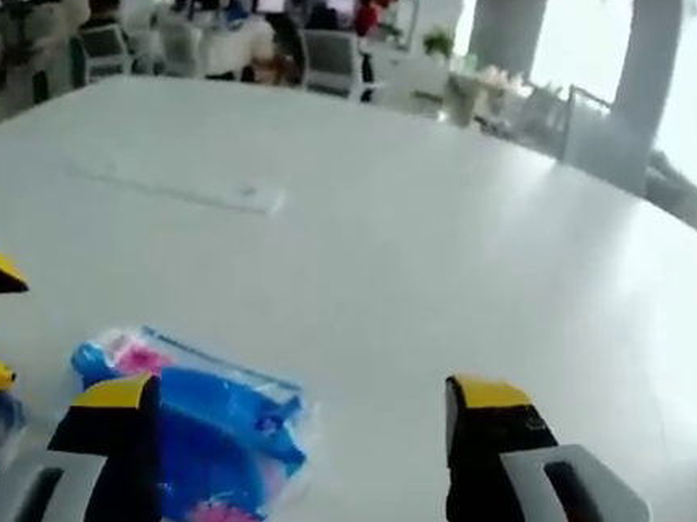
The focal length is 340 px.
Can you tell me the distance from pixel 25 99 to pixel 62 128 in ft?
14.032

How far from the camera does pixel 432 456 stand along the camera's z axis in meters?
0.189

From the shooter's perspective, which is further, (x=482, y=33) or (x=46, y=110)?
(x=482, y=33)

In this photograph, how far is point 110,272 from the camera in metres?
0.243

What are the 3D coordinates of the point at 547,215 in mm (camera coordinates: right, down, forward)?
(343, -68, 514)

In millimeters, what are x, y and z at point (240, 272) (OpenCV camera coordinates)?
(-92, 10, 282)

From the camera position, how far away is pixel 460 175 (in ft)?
1.832

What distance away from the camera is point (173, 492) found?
13.0cm

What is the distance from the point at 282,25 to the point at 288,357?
250.8 cm

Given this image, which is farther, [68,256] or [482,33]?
[482,33]

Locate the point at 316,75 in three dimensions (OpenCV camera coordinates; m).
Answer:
(-0.187, -1.242, 2.056)

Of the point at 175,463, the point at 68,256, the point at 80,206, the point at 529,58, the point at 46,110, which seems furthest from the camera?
the point at 529,58

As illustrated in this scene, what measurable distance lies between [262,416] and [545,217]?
527mm

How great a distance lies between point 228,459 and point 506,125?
8.121 ft

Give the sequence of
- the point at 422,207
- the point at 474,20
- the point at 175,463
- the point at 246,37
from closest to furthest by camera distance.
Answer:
the point at 175,463, the point at 422,207, the point at 246,37, the point at 474,20

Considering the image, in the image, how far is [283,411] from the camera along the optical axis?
0.597 feet

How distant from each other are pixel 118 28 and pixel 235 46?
0.922m

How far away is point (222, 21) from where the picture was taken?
2464mm

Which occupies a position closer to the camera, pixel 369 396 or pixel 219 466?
pixel 219 466

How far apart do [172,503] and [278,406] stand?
8.7cm

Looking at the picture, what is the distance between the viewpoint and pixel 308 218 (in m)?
0.365

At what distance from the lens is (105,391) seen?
7.9 centimetres

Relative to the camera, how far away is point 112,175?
358 mm
